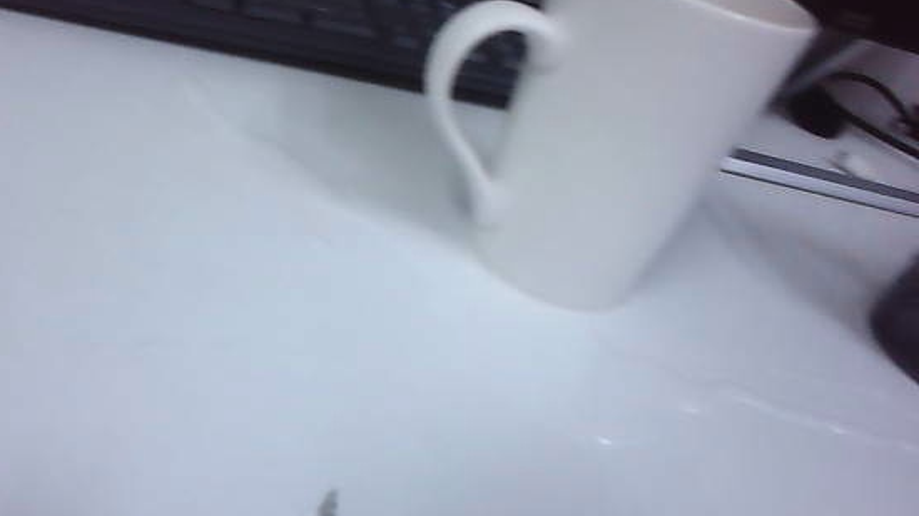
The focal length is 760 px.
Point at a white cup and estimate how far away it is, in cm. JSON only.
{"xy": [660, 47], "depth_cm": 22.9}
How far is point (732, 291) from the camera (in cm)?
34.8
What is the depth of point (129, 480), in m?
0.186
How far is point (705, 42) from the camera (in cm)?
22.4
